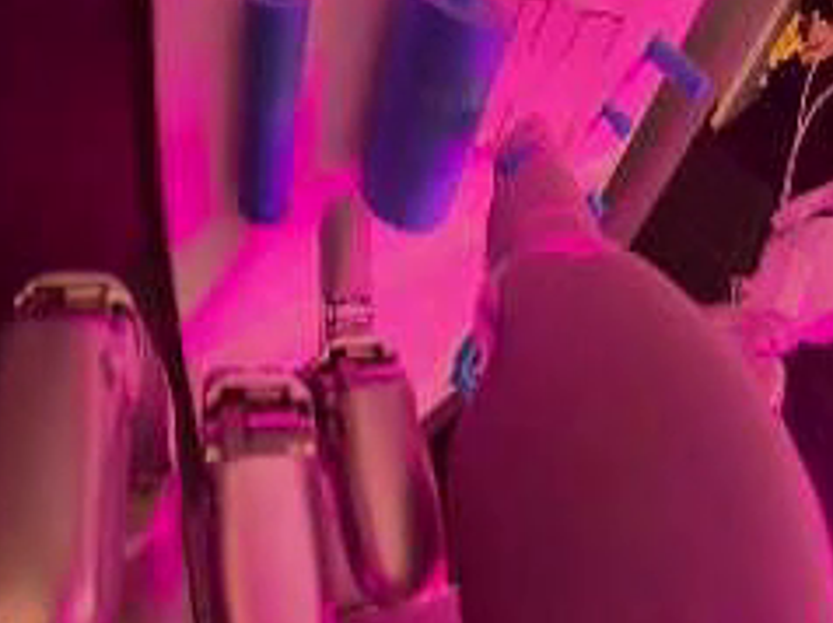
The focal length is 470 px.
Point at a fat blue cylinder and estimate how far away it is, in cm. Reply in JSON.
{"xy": [446, 40], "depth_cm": 11.1}
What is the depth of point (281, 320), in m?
0.176
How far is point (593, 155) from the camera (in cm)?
32.6
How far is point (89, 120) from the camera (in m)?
0.083
